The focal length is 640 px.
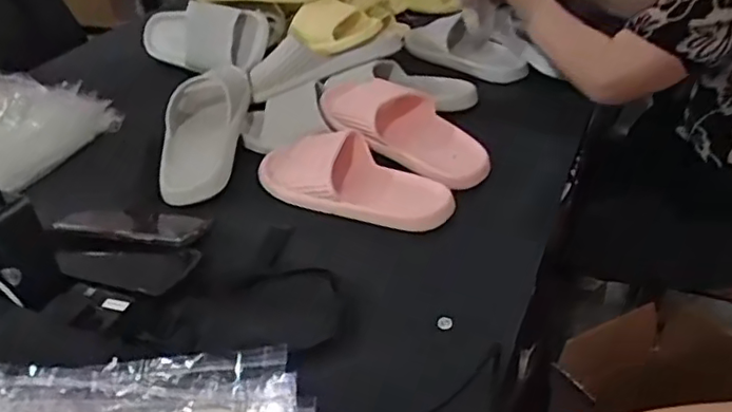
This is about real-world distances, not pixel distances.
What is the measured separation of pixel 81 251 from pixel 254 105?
1.228 feet

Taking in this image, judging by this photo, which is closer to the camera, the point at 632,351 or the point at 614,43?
the point at 614,43

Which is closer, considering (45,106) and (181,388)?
(181,388)

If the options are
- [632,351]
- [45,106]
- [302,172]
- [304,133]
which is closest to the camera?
[302,172]

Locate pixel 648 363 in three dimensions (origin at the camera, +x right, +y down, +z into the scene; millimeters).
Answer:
(545, 305, 1230)

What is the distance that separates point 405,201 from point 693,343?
83.4 centimetres

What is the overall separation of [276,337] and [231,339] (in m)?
0.044

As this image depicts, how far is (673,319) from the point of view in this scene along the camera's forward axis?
126.4 centimetres

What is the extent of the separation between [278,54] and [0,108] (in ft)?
1.467

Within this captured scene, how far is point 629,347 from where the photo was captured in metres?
1.198

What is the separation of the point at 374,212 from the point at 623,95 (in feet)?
1.496

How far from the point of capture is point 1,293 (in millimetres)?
600

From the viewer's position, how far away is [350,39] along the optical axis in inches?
42.47

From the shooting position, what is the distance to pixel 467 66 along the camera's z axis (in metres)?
1.095

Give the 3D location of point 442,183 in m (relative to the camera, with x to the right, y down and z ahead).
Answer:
(0.094, -0.028, 0.780)

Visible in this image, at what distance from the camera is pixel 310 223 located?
74.8 cm

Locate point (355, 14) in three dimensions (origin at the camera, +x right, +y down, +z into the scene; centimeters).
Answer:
(-1.7, -32.3, 107.5)

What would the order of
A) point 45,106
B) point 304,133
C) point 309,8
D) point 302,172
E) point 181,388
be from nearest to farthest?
point 181,388 < point 302,172 < point 304,133 < point 45,106 < point 309,8

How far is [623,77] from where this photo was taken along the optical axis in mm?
906

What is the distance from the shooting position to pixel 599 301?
70.30 inches

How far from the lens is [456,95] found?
0.962 meters

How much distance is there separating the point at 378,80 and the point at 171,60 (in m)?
0.470

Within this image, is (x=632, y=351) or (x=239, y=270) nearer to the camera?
(x=239, y=270)
